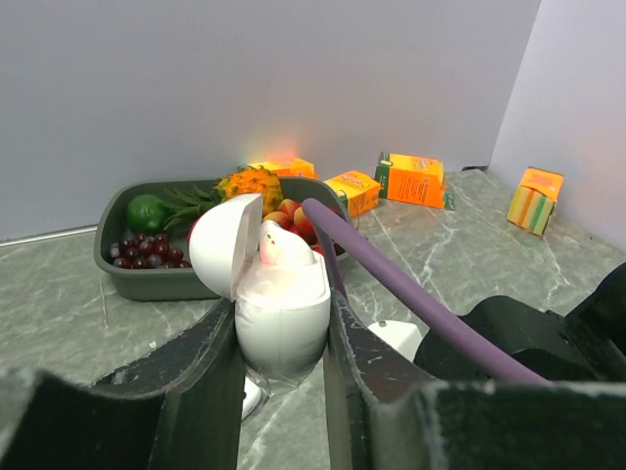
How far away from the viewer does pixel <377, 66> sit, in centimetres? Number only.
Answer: 81.3
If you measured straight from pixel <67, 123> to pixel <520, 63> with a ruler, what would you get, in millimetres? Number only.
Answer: 871
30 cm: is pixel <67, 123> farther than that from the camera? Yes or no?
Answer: Yes
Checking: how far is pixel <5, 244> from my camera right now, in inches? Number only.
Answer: 26.0
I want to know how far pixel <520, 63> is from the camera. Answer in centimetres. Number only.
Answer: 93.6
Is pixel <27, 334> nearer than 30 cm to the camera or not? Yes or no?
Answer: No
